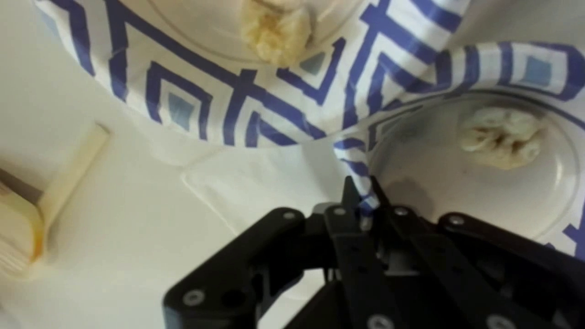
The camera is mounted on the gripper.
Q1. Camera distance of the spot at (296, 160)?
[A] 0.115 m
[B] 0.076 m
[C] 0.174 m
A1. C

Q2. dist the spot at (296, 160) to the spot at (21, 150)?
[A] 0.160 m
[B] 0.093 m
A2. A

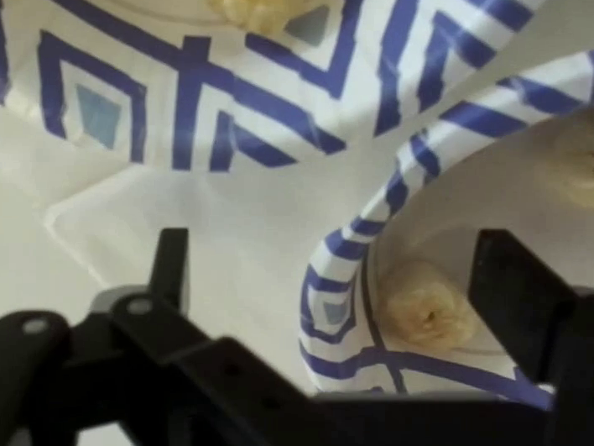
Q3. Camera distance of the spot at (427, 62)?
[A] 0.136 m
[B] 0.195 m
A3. A

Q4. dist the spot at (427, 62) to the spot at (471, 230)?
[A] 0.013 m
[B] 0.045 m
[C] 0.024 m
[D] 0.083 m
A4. D

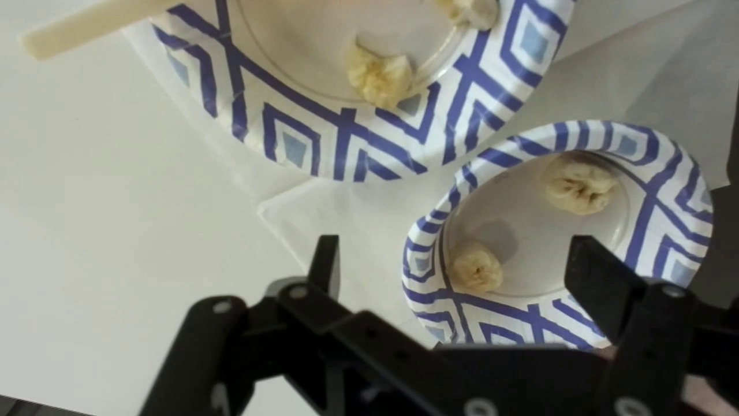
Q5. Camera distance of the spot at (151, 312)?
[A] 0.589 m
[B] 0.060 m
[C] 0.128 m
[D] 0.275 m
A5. D

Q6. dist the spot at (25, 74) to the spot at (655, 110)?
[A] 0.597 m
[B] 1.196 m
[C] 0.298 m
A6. C

